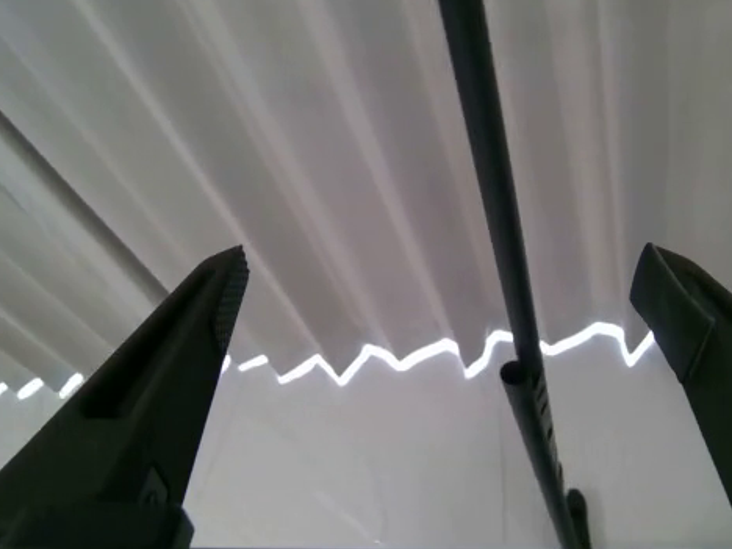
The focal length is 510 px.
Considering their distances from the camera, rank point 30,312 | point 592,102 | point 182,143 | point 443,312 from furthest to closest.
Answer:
1. point 30,312
2. point 443,312
3. point 182,143
4. point 592,102

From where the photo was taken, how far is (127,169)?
1.09 meters

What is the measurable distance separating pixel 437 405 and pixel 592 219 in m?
0.58

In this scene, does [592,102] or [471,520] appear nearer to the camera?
[592,102]

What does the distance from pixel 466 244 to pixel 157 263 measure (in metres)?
0.77

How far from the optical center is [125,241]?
4.110 feet

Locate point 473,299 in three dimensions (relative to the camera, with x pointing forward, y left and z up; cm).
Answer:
(123.9, -26.4, -6.2)

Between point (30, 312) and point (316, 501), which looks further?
point (30, 312)

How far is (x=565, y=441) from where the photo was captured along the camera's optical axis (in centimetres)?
108.8

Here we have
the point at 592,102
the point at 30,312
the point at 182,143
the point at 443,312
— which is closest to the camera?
the point at 592,102

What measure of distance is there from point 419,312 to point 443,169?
1.404 ft

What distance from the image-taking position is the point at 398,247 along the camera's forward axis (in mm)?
1170

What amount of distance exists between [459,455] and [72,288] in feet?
3.70

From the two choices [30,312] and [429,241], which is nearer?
[429,241]

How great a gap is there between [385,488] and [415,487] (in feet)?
0.23

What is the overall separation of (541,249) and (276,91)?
0.64 m

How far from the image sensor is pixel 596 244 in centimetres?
106.6

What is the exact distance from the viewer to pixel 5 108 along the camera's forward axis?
1031mm

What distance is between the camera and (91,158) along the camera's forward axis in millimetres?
1089

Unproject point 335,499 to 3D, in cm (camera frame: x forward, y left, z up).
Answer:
(118.2, 7.0, -52.3)

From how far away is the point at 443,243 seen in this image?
1126 millimetres

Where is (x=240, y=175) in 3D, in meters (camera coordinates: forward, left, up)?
(1.073, 0.260, 0.205)

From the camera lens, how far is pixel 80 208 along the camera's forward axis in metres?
1.21
